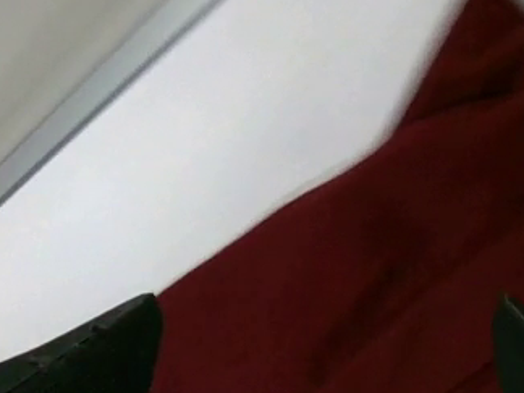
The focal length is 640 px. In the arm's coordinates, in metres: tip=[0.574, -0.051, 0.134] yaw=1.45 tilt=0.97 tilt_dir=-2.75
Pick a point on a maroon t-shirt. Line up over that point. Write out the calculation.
Maroon t-shirt: at (464, 314)
Spot straight below the gripper: (502, 265)
Offset right in the image ≈ -0.016 m
Offset up in the image ≈ -0.020 m
Image right, in the arm's axes = (cos(yaw), sin(yaw)) = (cos(1.45), sin(1.45)) = (0.121, 0.993)
Image up, in the arm's axes = (-sin(yaw), cos(yaw)) = (-0.993, 0.121)
Move = offset right × image right + offset up × image up = -0.016 × (0.121, 0.993) + (-0.020) × (-0.993, 0.121) = (0.018, -0.018) m
New position = tip + move = (0.574, -0.051) + (0.018, -0.018) = (0.592, -0.069) m
Distance to move = √(0.018² + (-0.018)²) = 0.025 m
Lined up already (within 0.02 m)? 0.025 ≥ 0.02, so no
